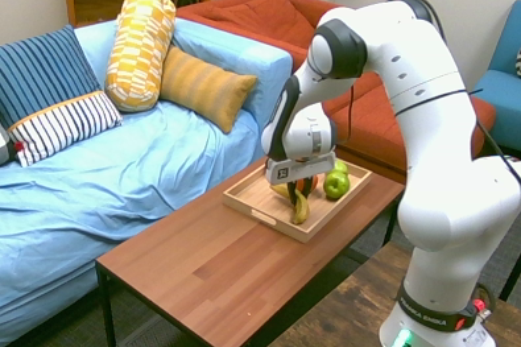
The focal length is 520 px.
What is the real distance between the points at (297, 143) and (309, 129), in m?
0.045
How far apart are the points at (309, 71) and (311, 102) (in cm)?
6.4
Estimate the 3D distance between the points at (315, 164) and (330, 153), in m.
0.048
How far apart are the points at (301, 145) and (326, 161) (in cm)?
23.2
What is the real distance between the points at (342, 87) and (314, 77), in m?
0.061
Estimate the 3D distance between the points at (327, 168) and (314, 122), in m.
0.242
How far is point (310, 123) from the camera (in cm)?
125.8
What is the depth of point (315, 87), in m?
1.093
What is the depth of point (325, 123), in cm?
125.7
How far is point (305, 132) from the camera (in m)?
1.246
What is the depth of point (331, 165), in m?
1.463
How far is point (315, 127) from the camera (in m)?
1.251
